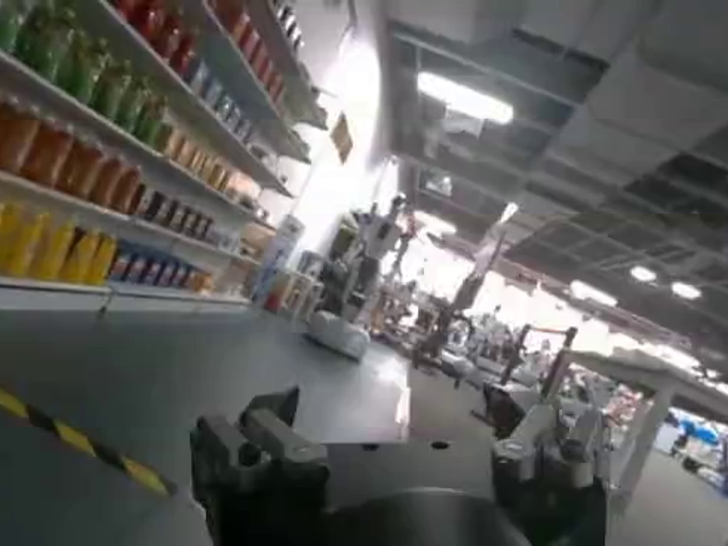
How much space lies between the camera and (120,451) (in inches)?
43.55

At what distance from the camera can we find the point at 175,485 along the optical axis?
1.07 metres

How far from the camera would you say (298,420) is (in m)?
2.00

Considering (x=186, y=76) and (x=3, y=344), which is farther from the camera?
(x=186, y=76)

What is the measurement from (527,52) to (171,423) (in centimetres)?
479.4

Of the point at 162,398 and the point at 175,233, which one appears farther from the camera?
the point at 175,233

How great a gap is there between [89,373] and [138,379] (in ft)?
0.58

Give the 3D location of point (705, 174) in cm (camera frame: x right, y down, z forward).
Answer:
(336.3, -97.1, 474.7)

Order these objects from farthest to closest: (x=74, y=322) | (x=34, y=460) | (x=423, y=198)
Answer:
(x=423, y=198) → (x=74, y=322) → (x=34, y=460)

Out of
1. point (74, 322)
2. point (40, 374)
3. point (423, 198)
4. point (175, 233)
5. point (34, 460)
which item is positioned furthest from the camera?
point (423, 198)

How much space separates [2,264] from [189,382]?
0.73 meters

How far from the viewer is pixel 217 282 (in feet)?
13.32

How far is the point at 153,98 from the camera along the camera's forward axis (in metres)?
2.20

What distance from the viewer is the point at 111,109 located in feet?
6.21

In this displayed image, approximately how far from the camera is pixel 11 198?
1692 mm

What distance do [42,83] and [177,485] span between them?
1249mm

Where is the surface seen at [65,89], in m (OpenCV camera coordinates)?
(-1.014, -0.622, 1.688)

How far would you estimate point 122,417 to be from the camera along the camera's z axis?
4.211 feet

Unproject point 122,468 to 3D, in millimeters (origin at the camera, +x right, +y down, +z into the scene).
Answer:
(-517, 417, 1045)

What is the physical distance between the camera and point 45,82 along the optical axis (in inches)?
58.97

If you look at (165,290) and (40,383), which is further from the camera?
(165,290)

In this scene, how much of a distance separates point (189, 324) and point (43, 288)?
1125 millimetres

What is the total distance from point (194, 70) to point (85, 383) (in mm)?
1618
